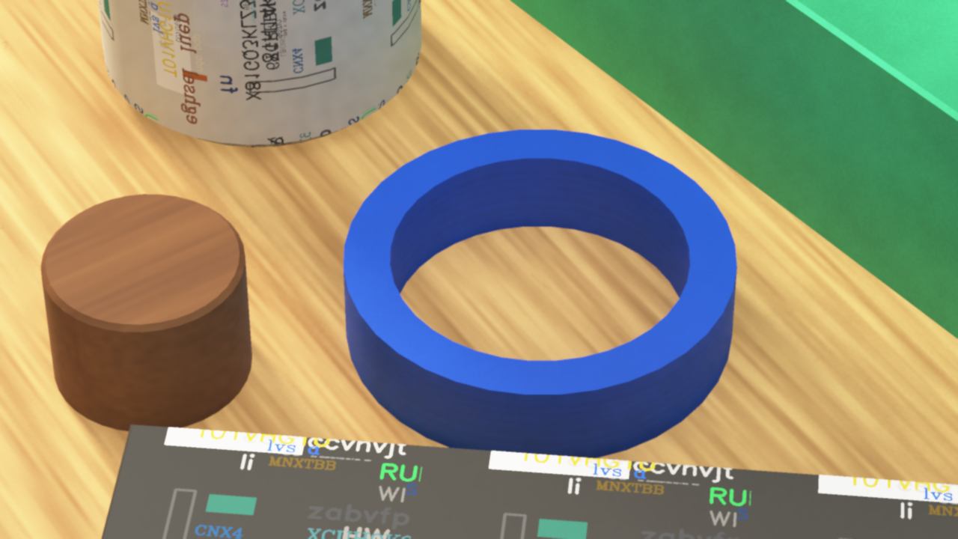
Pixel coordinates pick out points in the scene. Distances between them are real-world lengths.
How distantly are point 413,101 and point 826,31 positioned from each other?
13.6 centimetres

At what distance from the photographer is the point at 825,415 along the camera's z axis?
79.9 centimetres

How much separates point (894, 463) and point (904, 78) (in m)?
0.095

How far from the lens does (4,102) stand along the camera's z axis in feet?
2.920

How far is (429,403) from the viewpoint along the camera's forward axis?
78.4 cm

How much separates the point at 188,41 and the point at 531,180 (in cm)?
9.8

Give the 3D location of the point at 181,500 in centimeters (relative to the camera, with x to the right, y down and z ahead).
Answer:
(-6.7, 5.2, 72.2)

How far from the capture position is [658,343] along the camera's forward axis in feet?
2.571

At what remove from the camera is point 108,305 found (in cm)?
77.5

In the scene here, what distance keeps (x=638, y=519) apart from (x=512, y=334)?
4.50 inches

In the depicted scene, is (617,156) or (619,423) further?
(617,156)

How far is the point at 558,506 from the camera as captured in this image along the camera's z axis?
0.720m

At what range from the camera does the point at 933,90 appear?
2.914 ft

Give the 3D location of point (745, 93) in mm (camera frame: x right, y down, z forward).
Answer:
(71, -47, 848)

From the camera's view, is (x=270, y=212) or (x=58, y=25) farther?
(x=58, y=25)

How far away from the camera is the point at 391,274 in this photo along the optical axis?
0.802 meters
